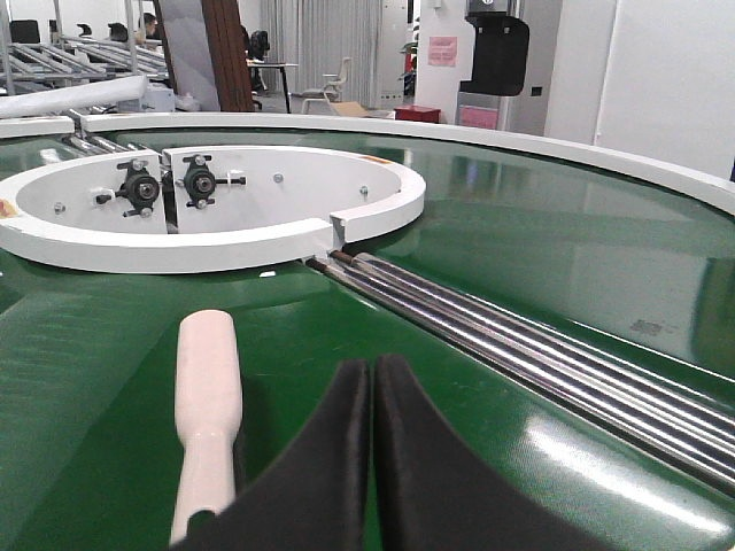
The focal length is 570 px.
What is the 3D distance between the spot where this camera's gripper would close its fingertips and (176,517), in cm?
20.1

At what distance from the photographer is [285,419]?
0.402m

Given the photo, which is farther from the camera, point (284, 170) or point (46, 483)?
point (284, 170)

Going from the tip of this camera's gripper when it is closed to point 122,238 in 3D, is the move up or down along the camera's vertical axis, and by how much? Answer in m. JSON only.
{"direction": "up", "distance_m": 0.052}

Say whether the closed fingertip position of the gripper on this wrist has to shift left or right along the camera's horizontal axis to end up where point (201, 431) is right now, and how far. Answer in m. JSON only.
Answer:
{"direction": "left", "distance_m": 0.092}

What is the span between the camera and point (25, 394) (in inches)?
16.48

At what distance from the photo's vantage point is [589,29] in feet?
11.095

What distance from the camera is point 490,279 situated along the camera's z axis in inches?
25.79

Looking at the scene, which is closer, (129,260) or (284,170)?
(129,260)

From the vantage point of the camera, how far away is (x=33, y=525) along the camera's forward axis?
0.302m

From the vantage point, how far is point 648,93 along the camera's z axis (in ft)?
10.720

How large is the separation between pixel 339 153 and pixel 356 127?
0.565m

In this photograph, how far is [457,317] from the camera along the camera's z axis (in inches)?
22.03

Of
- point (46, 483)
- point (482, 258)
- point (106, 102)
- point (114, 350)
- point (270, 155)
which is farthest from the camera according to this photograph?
point (106, 102)

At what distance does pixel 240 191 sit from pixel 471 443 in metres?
0.879

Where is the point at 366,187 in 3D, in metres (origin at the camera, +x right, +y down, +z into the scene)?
(-0.002, -0.133, 1.072)

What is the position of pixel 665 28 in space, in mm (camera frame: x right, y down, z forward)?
(1614, -1251, 3104)

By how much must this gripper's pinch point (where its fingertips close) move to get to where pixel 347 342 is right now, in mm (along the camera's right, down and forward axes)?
(-18, 46, 383)

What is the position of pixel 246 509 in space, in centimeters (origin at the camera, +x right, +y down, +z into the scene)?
(-1.5, 3.1, 7.1)

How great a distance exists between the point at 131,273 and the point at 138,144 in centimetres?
87.0

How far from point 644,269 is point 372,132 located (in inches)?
42.63

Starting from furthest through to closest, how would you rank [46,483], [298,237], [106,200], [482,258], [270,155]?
[270,155] > [106,200] > [482,258] > [298,237] > [46,483]

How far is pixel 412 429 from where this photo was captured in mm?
90

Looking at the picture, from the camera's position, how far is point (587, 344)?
0.516 metres

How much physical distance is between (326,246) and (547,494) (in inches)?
16.50

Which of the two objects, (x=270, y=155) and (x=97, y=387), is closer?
(x=97, y=387)

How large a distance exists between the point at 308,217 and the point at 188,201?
0.236m
